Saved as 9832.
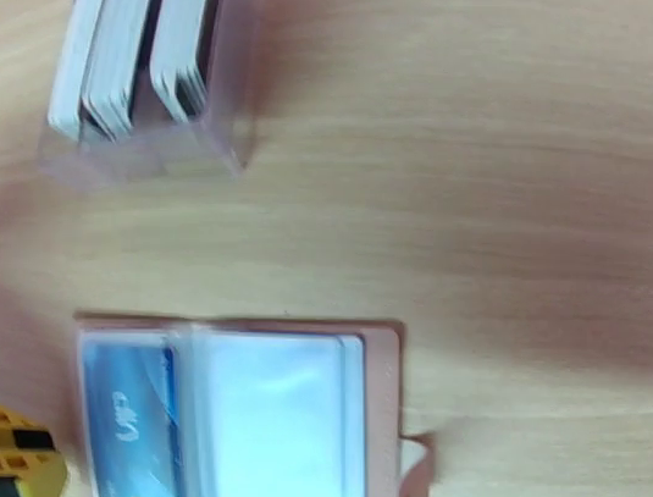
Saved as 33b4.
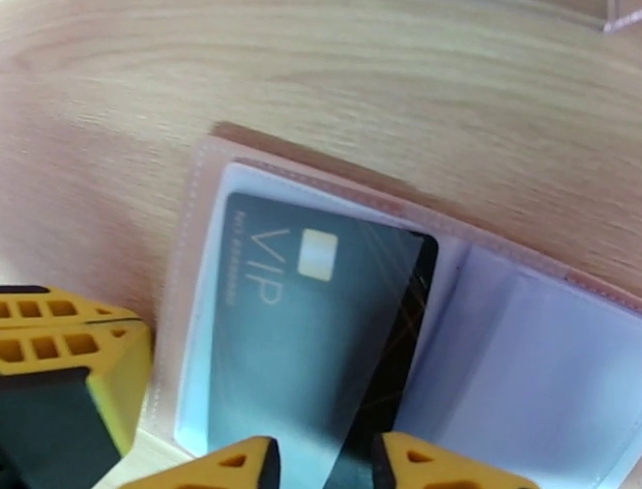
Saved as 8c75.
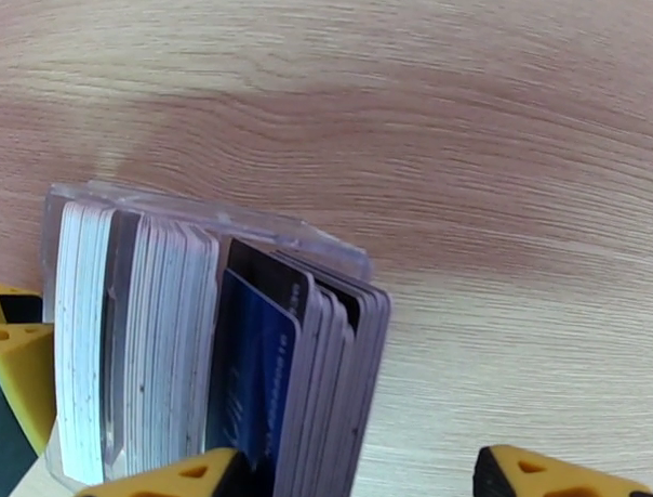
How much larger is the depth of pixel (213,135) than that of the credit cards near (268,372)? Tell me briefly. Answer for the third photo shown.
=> Something like 7.2 cm.
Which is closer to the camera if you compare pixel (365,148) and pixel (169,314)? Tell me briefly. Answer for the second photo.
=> Pixel (365,148) is closer.
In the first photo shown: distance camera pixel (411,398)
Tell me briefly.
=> Pixel (411,398) sits about 17.7 cm away.
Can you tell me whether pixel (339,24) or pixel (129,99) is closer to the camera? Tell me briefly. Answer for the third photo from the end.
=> Pixel (129,99) sits closer.
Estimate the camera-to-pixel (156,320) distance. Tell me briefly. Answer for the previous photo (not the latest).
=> It's about 13.6 cm away.
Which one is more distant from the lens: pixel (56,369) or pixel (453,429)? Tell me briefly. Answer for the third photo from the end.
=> Pixel (56,369), it's more distant.
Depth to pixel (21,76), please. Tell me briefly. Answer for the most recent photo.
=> Somewhere near 16.5 cm.
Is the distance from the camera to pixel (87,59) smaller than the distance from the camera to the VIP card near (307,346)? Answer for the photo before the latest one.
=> nope
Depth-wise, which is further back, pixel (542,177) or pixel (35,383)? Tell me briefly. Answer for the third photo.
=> pixel (542,177)
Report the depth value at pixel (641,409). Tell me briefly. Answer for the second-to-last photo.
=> About 8.5 cm from the camera.
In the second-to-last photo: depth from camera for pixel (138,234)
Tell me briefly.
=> I'd say 13.4 cm.
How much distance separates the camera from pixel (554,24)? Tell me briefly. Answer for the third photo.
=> Pixel (554,24) sits about 14.2 cm away.
